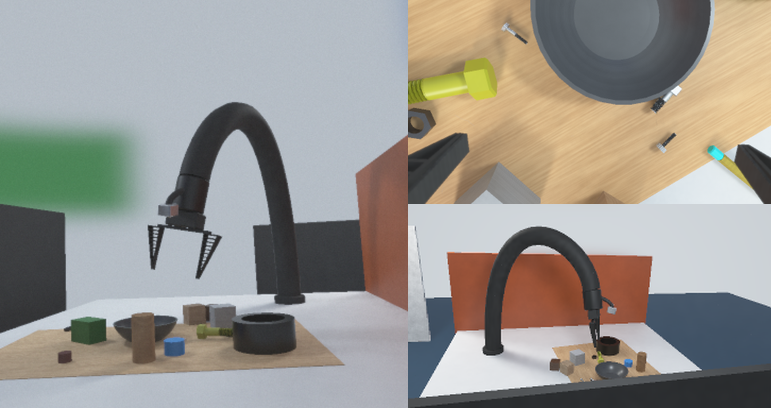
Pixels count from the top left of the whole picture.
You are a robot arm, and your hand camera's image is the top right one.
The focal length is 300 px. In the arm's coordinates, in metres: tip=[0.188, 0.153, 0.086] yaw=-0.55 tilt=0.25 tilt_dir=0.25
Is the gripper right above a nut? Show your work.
Nut: at (425, 120)
Going straight down, the gripper lands at: (578, 95)
Gap right in the image ≈ -0.109 m
Gap up in the image ≈ -0.018 m
Image right, in the arm's axes = (cos(yaw), sin(yaw)) = (cos(-0.55), sin(-0.55)) = (0.853, -0.523)
Image up, in the arm's axes = (-sin(yaw), cos(yaw)) = (0.523, 0.853)
Move = gap right × image right + gap up × image up = -0.109 × (0.853, -0.523) + (-0.018) × (0.523, 0.853) = (-0.102, 0.042) m
Goal = tip + move = (0.188, 0.153) + (-0.102, 0.042) = (0.086, 0.195) m
Length of the move = √((-0.102)² + 0.042²) = 0.110 m
Lined up (within 0.02 m)? 0.110 ≥ 0.02, so no
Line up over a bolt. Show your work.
Bolt: at (513, 33)
Going straight down, the gripper lands at: (578, 95)
Gap right in the image ≈ -0.049 m
Gap up in the image ≈ 0.046 m
Image right, in the arm's axes = (cos(yaw), sin(yaw)) = (cos(-0.55), sin(-0.55)) = (0.853, -0.523)
Image up, in the arm's axes = (-sin(yaw), cos(yaw)) = (0.523, 0.853)
Move = gap right × image right + gap up × image up = -0.049 × (0.853, -0.523) + 0.046 × (0.523, 0.853) = (-0.018, 0.065) m
Goal = tip + move = (0.188, 0.153) + (-0.018, 0.065) = (0.170, 0.218) m
Length of the move = √((-0.018)² + 0.065²) = 0.067 m
Lined up before moving (within 0.02 m)? 0.067 ≥ 0.02, so no
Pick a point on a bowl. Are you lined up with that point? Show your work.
Bowl: at (622, 16)
Going straight down, the gripper lands at: (578, 95)
Gap right in the image ≈ 0.031 m
Gap up in the image ≈ 0.064 m
Image right, in the arm's axes = (cos(yaw), sin(yaw)) = (cos(-0.55), sin(-0.55)) = (0.853, -0.523)
Image up, in the arm's axes = (-sin(yaw), cos(yaw)) = (0.523, 0.853)
Move = gap right × image right + gap up × image up = 0.031 × (0.853, -0.523) + 0.064 × (0.523, 0.853) = (0.060, 0.038) m
Goal = tip + move = (0.188, 0.153) + (0.060, 0.038) = (0.248, 0.191) m
Length of the move = √(0.060² + 0.038²) = 0.071 m
Lined up (within 0.02 m)? 0.071 ≥ 0.02, so no
